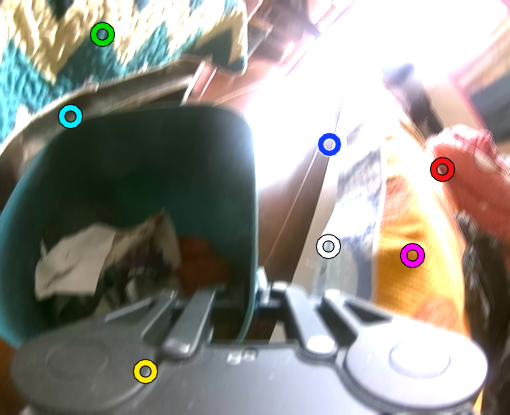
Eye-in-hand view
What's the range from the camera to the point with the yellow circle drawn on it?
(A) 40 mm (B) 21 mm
(A) 40 mm
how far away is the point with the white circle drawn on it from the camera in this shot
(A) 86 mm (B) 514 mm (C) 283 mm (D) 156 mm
(C) 283 mm
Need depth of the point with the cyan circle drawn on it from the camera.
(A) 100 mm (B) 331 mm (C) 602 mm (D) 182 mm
(B) 331 mm
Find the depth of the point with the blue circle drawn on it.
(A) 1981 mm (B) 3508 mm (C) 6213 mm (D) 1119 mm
(D) 1119 mm
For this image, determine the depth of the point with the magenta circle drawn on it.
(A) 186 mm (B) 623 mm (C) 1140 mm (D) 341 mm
(A) 186 mm
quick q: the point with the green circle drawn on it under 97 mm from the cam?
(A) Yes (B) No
(B) No
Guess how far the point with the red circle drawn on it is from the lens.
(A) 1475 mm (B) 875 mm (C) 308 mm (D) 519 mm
(D) 519 mm
